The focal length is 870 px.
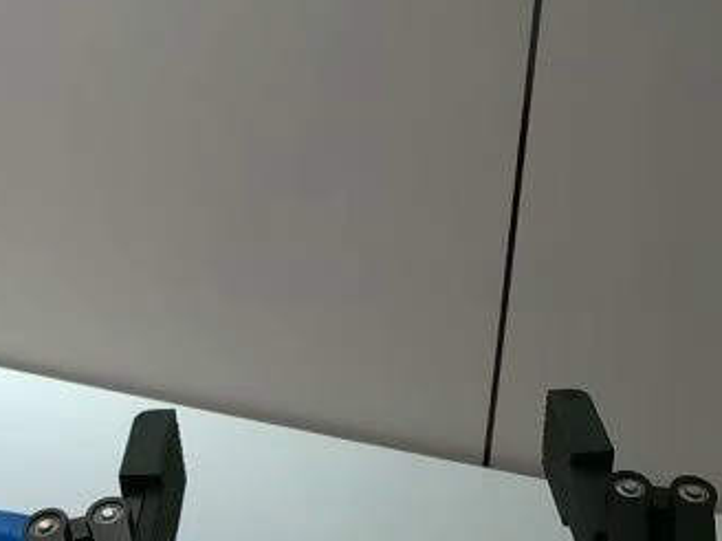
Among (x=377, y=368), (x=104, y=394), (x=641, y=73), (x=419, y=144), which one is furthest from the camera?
(x=104, y=394)

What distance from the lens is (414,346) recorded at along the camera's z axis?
0.58 meters

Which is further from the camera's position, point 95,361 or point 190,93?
point 95,361

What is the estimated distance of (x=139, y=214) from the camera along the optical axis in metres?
0.59

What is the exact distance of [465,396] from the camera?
0.58m

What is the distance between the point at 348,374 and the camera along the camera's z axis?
60.1 centimetres

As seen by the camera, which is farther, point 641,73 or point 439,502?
point 439,502

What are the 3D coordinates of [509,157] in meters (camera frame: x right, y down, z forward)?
(0.086, -0.067, 0.505)

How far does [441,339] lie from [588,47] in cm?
20.9

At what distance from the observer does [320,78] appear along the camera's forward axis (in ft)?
1.68

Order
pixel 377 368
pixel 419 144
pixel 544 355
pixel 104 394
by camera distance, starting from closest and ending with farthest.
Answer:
pixel 419 144 < pixel 544 355 < pixel 377 368 < pixel 104 394

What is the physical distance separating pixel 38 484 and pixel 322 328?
20.8 centimetres

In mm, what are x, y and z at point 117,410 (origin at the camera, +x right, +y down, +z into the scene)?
(-175, 100, 629)

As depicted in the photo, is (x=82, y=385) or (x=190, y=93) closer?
(x=190, y=93)

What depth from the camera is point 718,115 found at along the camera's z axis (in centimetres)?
46.3

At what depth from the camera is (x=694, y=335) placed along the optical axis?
52.3cm

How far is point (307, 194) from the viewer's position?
1.799ft

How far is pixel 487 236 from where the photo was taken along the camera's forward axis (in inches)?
20.89

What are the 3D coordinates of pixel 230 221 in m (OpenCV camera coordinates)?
(-0.087, -0.033, 0.571)

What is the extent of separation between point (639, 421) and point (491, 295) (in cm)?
12.4

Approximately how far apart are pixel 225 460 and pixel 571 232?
272 mm

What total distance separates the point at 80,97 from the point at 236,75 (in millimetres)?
113

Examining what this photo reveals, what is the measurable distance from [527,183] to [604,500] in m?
0.38
